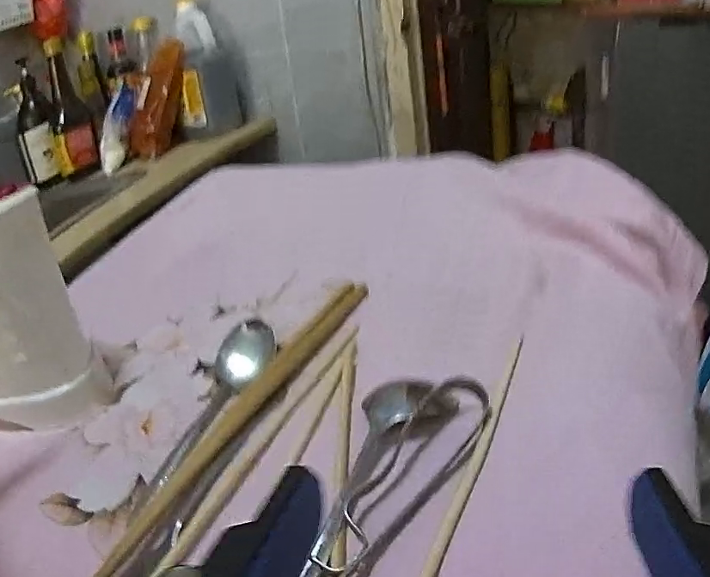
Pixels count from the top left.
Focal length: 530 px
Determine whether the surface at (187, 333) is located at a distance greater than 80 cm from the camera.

no

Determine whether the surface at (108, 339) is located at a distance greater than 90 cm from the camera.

no

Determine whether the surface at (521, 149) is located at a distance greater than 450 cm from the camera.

no

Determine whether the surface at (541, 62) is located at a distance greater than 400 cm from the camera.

no

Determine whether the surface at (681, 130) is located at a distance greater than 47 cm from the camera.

yes

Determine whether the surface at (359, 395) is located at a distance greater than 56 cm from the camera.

no

